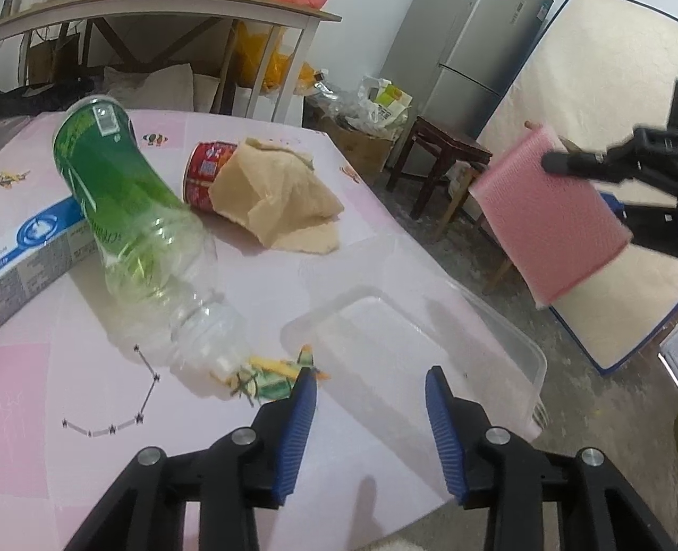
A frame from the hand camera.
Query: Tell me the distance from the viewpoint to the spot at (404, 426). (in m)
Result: 0.182
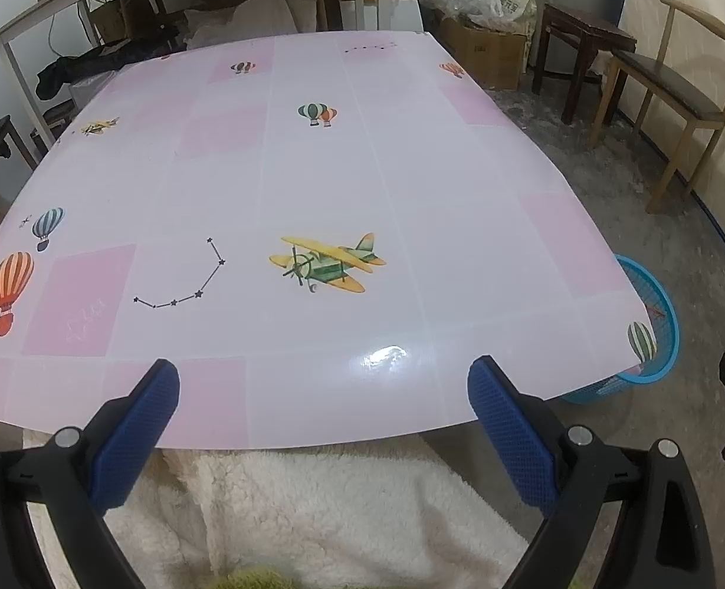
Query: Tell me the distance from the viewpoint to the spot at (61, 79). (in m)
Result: 0.689
